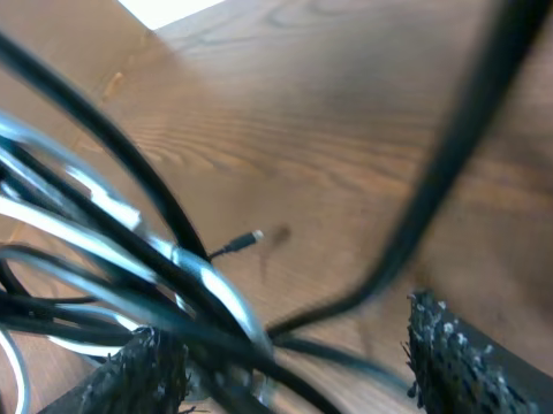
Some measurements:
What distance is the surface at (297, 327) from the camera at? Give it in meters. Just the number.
0.266
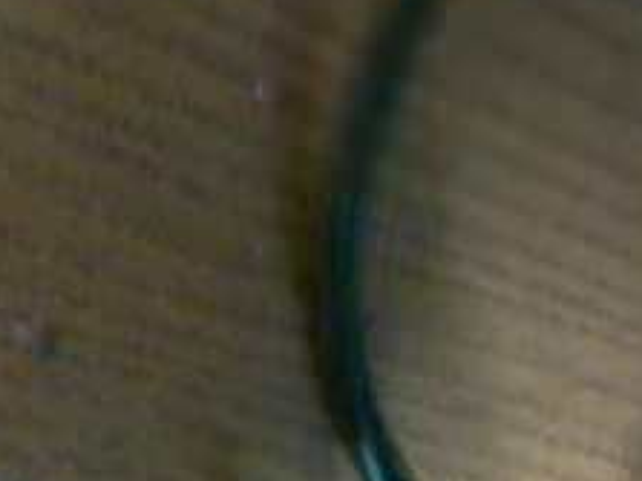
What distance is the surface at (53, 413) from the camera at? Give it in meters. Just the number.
0.093
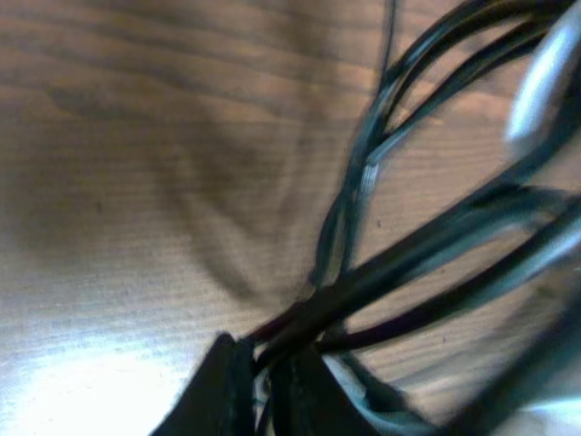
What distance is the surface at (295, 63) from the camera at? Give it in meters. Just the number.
0.199
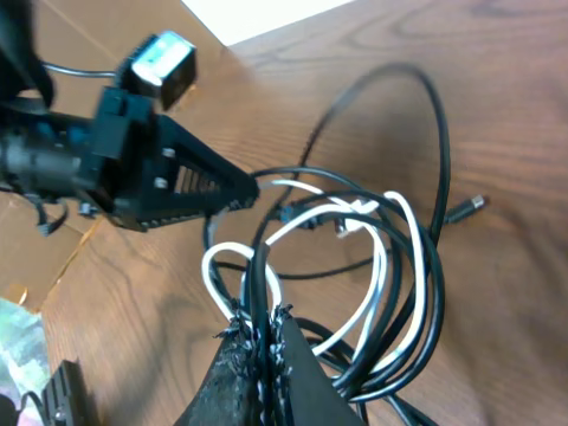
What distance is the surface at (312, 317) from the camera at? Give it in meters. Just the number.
0.333
